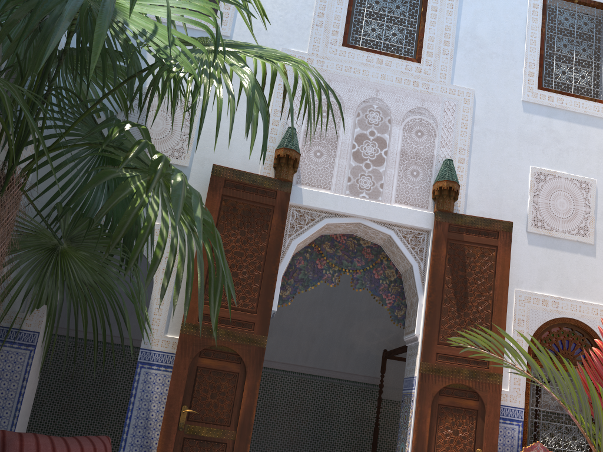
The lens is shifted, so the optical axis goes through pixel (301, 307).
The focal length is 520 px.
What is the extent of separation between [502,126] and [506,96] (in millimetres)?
279

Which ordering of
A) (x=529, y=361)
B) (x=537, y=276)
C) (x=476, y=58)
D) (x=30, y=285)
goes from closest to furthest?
(x=529, y=361) → (x=30, y=285) → (x=537, y=276) → (x=476, y=58)

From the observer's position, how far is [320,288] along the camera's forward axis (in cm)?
653

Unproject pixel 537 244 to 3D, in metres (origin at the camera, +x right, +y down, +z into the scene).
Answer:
(1.81, -0.48, 3.95)

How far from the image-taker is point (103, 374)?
601 cm

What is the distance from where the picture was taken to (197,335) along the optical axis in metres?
3.38

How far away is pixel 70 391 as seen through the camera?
5.93 meters

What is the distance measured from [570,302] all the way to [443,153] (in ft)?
4.84

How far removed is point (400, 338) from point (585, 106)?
3271 millimetres

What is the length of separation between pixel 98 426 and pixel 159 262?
376 centimetres

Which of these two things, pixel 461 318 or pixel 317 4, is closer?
pixel 461 318

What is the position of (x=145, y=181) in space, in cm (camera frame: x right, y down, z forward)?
(-79, -64, 261)

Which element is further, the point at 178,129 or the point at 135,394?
the point at 178,129

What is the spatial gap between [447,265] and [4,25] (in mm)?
2916

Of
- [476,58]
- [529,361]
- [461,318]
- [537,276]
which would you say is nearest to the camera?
[529,361]

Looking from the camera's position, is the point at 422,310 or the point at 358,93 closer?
the point at 422,310

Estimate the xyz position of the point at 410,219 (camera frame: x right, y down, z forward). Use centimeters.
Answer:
(81, -65, 383)

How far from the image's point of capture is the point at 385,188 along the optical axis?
12.7 feet

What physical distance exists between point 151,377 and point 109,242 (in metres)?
0.97

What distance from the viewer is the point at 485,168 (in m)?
4.01

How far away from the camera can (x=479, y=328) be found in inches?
144

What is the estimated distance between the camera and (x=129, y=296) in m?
3.33

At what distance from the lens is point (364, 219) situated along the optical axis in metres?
3.81
